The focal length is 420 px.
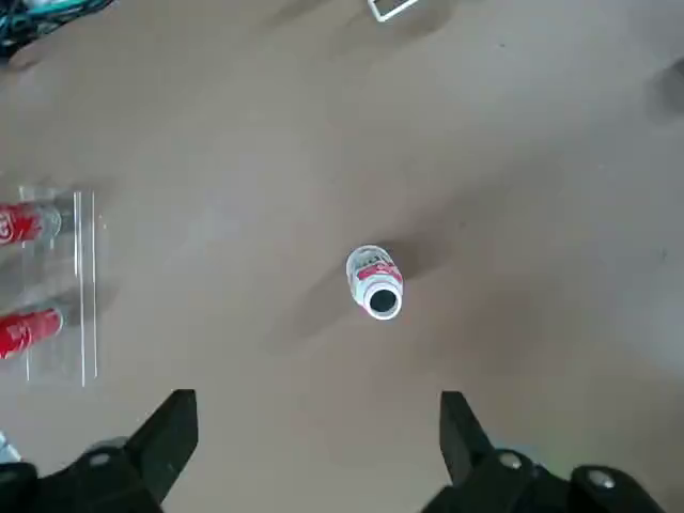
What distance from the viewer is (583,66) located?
574 mm

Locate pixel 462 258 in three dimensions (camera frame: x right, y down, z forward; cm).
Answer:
(17.7, -0.6, 62.0)

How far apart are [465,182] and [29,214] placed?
0.579 meters

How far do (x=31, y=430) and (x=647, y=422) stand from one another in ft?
3.268

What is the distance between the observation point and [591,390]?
0.664 meters

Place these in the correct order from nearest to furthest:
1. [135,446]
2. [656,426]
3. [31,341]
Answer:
[135,446] → [31,341] → [656,426]

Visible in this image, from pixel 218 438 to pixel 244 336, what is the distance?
181 mm

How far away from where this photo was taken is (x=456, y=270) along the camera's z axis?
0.623 meters

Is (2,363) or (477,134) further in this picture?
(2,363)

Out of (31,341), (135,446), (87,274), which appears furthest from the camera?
(87,274)

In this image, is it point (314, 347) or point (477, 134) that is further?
point (314, 347)

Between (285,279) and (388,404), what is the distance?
0.849ft

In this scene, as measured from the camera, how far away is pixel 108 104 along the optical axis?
0.568 metres

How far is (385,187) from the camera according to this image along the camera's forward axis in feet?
1.963

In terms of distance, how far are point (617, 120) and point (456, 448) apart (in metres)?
0.642

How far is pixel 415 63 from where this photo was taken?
1.865 feet

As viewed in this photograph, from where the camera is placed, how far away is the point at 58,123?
57.1cm

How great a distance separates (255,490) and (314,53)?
2.237 feet

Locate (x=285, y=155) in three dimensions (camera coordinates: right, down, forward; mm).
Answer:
(-82, -151, 587)

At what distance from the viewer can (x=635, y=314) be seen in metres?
0.642

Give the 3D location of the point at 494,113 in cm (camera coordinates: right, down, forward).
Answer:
(21.2, -21.0, 58.3)

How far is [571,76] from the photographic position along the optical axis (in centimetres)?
57.6

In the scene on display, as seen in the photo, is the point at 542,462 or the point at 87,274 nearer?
the point at 87,274
